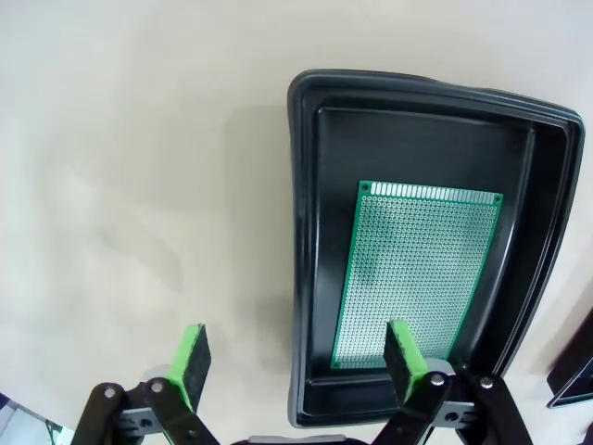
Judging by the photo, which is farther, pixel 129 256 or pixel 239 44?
pixel 129 256

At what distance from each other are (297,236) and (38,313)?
0.20 metres

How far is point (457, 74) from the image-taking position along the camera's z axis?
13.0cm

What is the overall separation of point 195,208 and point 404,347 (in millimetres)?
111

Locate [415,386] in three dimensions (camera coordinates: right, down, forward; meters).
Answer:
(0.040, 0.054, 0.098)

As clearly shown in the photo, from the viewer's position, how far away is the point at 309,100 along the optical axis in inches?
4.23

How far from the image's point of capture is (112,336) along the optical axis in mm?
189

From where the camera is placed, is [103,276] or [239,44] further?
[103,276]

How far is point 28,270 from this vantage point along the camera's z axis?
16.8cm

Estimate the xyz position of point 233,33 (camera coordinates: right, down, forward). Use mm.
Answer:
(-26, -80, 122)

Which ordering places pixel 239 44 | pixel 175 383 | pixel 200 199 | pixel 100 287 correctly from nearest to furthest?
pixel 175 383 → pixel 239 44 → pixel 200 199 → pixel 100 287

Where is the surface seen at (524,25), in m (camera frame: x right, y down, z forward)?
(0.115, -0.101, 0.117)

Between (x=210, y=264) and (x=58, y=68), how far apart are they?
0.427 feet

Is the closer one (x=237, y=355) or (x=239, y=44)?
(x=239, y=44)

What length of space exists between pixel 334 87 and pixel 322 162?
1.65 inches

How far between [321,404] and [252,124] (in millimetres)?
163

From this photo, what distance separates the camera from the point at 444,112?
0.13m

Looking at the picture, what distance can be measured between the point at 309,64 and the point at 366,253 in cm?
9.3

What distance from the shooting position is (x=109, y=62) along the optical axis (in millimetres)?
123

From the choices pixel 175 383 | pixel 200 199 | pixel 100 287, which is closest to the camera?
pixel 175 383

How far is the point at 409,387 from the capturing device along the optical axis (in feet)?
0.33

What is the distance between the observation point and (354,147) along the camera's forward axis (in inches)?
5.58

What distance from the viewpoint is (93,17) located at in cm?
11.3
